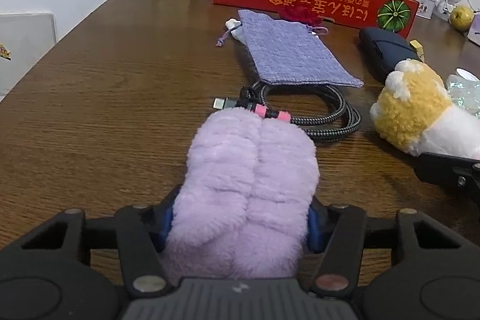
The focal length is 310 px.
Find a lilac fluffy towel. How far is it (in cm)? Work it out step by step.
Pixel: (242, 202)
Opposite edges: (181, 189), (307, 220)
Apparent span = sqrt((307 - 181)^2 + (220 - 189)^2) = 130 px
True span ≈ 4.9 cm
Depth = focal length * true span / apparent span = 310 * 4.9 / 130 = 11.7 cm
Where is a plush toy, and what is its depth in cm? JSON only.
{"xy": [414, 113], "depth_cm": 19.1}
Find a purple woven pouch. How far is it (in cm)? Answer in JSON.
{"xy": [286, 55], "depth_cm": 29.0}
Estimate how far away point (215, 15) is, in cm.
40.8
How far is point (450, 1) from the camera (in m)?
0.686
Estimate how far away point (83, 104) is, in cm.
22.0
